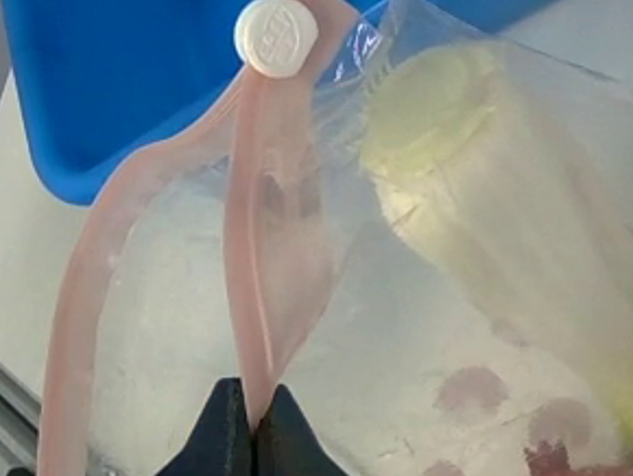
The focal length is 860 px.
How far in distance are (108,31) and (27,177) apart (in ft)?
0.612

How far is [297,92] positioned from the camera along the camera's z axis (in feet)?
0.579

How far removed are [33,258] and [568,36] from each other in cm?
40.5

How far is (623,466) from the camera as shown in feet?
1.179

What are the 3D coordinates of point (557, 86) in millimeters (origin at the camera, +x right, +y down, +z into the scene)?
(112, -70, 410)

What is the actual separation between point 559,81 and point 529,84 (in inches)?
0.55

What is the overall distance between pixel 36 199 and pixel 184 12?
7.36 inches

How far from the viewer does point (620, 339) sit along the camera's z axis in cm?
36.4

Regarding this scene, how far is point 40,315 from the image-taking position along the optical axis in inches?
24.28

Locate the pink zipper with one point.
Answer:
(260, 225)

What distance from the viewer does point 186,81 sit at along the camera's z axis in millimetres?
533

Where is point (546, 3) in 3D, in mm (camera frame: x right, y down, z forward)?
(110, -112, 423)

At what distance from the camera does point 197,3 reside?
555mm

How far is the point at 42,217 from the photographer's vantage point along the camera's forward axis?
2.049 ft

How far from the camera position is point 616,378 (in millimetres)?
365
